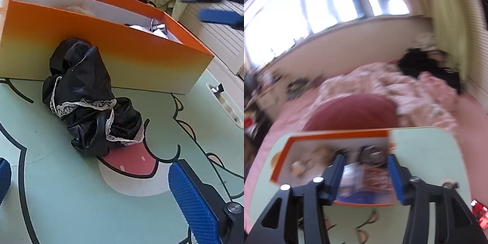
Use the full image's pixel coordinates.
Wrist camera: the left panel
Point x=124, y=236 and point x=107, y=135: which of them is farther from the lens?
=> Between point x=124, y=236 and point x=107, y=135, the more distant from the lens is point x=107, y=135.
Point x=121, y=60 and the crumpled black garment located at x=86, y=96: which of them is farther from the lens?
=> Between point x=121, y=60 and the crumpled black garment located at x=86, y=96, the more distant from the lens is point x=121, y=60.
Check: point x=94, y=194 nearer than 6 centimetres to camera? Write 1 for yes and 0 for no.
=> 0
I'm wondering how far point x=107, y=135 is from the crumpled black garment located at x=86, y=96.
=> A straight line from the crumpled black garment located at x=86, y=96 to point x=107, y=135 would be 3.1 centimetres long.
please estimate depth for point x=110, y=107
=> In camera coordinates, point x=110, y=107 has a depth of 15.7 centimetres.
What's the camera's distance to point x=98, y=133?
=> The z-distance from the camera to point x=98, y=133 is 14.9 centimetres.
